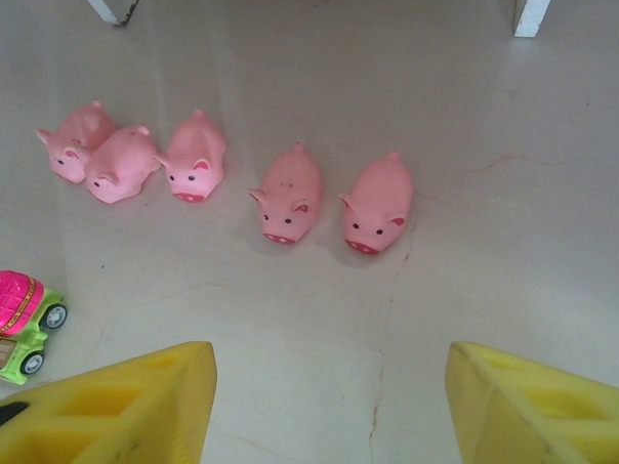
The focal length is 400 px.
**Question:** What lateral offset do the fingertips have to make up to be aligned with the small pink plastic pig seen at <288, 197> (mm)? Count left as positive.
**Answer:** +21

**Question:** find the forward offset of the small pink plastic pig seen at <288, 197> from the fingertips along the gripper's pointing direction
Use mm.
**Answer:** 111

